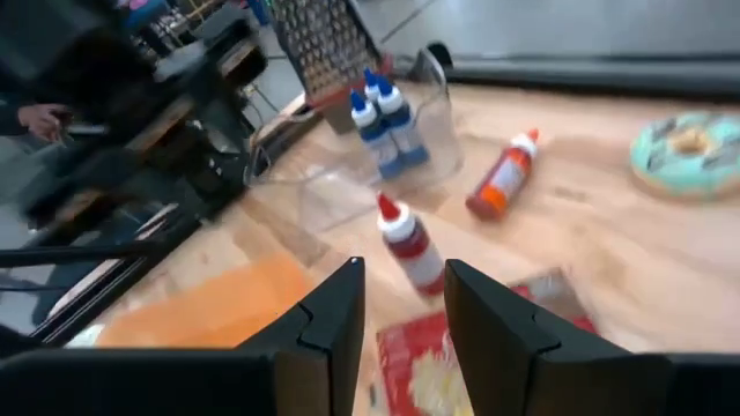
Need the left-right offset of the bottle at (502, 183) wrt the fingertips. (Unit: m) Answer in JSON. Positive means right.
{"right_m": 0.115}

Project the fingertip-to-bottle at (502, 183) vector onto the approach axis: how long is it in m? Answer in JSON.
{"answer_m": 0.256}

